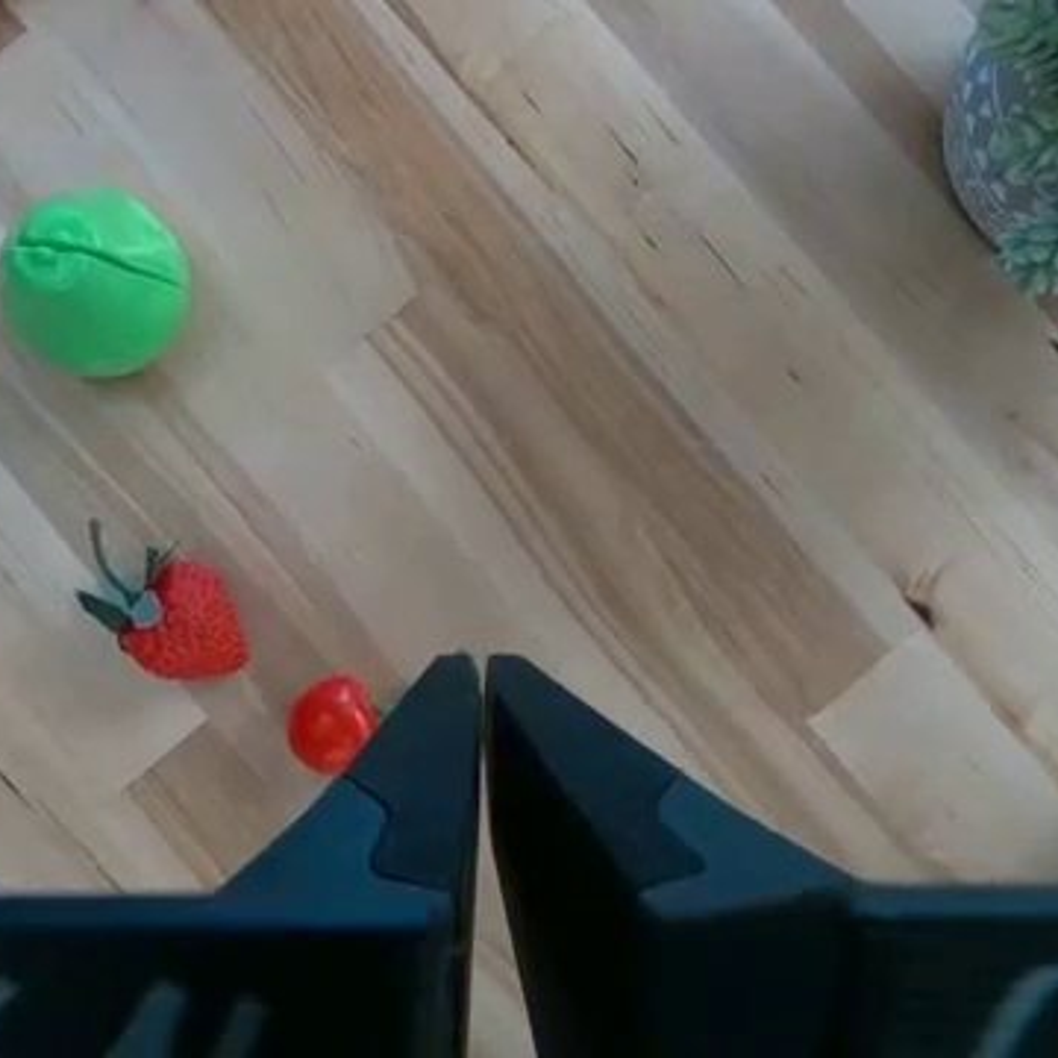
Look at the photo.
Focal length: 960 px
### Suppose the image is mirrored top-to-bottom; is the strawberry at (166, 615) then positioned lower in it than the green round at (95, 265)? Return JSON.
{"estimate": "no"}

### Turning the image 90 degrees clockwise, in which half would the green round land, bottom or top? Return JSON.
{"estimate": "top"}

### If the strawberry at (166, 615) is the target, which direction of camera turn would worsen the aim, left or right? Return JSON.
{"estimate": "right"}

### Calling sorted(objects, key=lambda o: o.y) on pixel coordinates with y pointing down, which is last, the strawberry at (166, 615) or the green round? Return JSON.
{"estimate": "the strawberry"}

